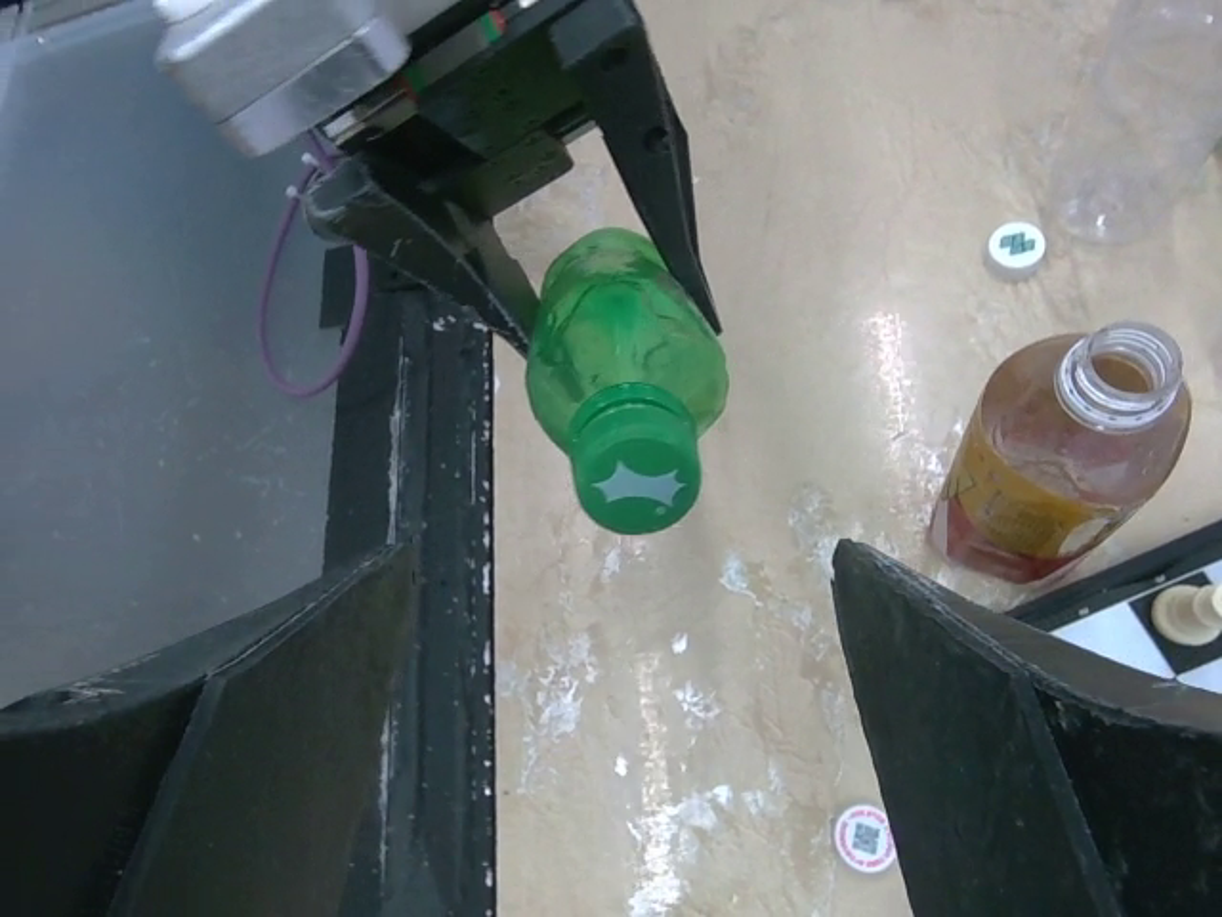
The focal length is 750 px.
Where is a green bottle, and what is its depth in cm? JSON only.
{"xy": [625, 367], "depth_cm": 19.3}
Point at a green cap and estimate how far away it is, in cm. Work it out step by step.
Location: (634, 453)
Edge pixels: (626, 384), (643, 534)
Apparent span = √((643 - 626)² + (534 - 384)²) = 151 px
Actual span ≈ 3.6 cm
Distance from the camera = focal length × actual span / apparent span = 750 × 3.6 / 151 = 17.9 cm
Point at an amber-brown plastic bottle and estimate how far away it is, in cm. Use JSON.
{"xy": [1075, 434], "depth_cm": 23.2}
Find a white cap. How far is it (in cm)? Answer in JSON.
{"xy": [1016, 249], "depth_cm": 40.7}
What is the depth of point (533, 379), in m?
0.217
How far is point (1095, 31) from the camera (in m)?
0.447
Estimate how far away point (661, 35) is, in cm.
53.4
